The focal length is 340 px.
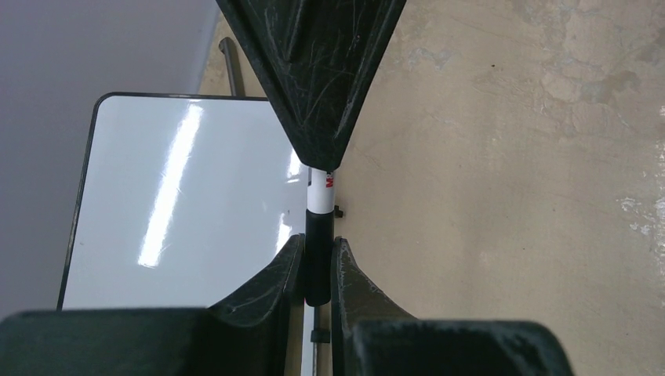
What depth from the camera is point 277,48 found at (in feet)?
0.297

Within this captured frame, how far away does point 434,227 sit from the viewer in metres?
0.385

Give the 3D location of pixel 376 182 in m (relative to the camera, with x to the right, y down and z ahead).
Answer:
(0.049, -0.011, 0.430)

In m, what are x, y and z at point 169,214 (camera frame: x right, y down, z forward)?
(-0.206, 0.029, 0.410)

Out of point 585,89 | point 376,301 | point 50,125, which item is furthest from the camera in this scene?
point 50,125

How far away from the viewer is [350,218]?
1.431 feet

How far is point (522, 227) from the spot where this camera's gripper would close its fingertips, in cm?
27.9

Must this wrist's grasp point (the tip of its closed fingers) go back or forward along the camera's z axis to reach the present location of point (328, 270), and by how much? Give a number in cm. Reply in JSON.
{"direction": "back", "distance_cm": 1.8}

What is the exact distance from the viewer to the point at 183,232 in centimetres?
40.7

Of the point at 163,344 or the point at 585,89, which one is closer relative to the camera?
the point at 163,344

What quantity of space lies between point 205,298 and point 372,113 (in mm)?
313

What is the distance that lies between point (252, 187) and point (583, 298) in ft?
1.213

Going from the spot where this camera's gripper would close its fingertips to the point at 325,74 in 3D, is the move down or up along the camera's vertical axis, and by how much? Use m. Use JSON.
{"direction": "up", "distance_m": 0.057}

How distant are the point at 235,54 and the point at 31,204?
1.272 ft

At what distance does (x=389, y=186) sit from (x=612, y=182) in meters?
0.223

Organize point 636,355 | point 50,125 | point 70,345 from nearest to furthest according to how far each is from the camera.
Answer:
point 70,345, point 636,355, point 50,125

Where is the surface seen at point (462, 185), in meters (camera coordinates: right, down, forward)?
(0.141, -0.006, 0.380)

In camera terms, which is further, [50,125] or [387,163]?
[50,125]

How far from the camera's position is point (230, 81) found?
1.890 ft

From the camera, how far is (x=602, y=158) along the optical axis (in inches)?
12.77

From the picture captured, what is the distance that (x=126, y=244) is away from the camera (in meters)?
0.398

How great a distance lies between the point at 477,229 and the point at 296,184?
0.220 metres

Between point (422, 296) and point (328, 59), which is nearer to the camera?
point (328, 59)

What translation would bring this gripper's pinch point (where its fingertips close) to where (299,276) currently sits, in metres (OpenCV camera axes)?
(-0.005, 0.004, -0.035)

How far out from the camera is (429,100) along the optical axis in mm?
420

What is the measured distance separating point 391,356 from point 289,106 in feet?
0.259

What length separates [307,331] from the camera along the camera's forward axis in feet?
1.284
